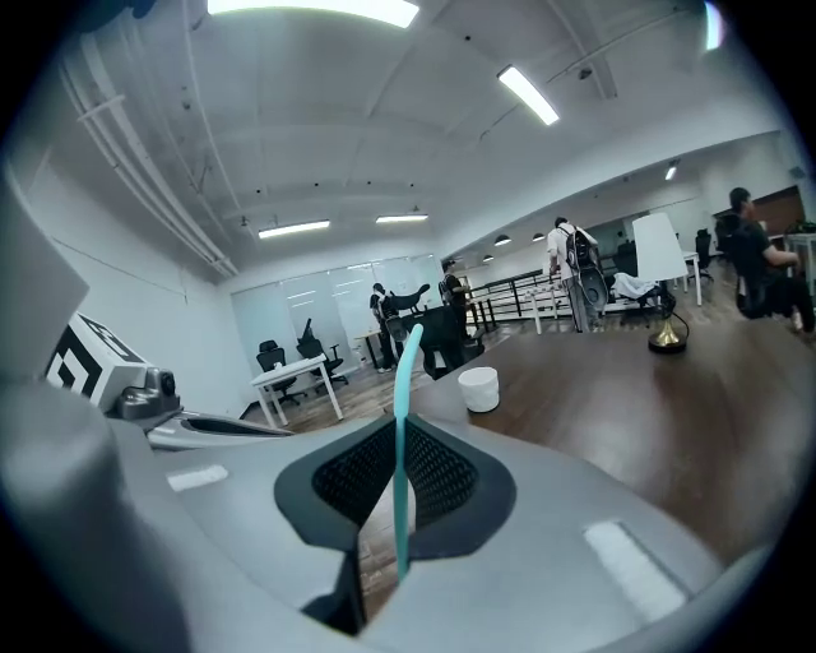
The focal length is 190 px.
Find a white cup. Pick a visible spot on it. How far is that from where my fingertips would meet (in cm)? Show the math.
Where the fingertips would meet: at (394, 412), depth ≈ 10.7 cm
White cup: at (480, 381), depth ≈ 42.6 cm
Ahead = object depth - fingertip depth = 42.6 - 10.7 = 31.9 cm
Right of the fingertips ≈ 18.0 cm
Down from the fingertips ≈ 8.8 cm
Total distance = sqrt(ahead^2 + right^2 + down^2) = sqrt(31.9^2 + 18.0^2 + 8.8^2) = 37.7 cm
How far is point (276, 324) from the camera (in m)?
3.528
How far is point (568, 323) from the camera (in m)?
2.672
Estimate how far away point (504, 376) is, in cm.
56.9
